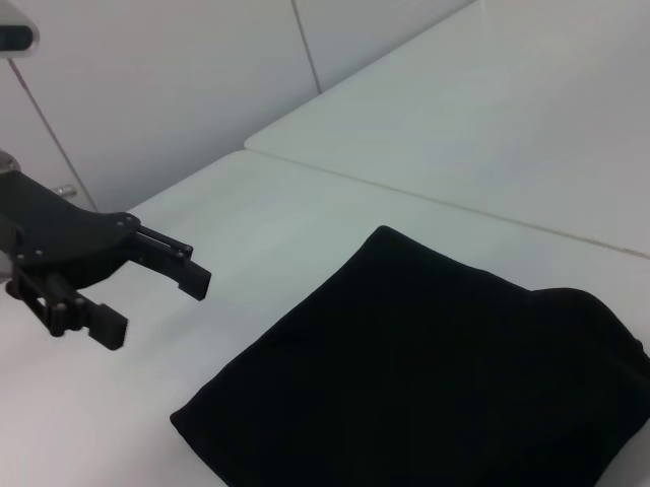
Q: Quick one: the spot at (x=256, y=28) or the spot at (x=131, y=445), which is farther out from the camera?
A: spot at (x=256, y=28)
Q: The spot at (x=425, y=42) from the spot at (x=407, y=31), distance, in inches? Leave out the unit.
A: 2.1
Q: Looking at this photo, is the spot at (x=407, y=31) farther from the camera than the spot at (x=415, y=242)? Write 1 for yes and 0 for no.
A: 1
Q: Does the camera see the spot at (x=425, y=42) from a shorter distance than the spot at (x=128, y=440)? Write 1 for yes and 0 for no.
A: 0
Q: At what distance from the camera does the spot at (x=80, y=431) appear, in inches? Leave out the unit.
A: 19.6
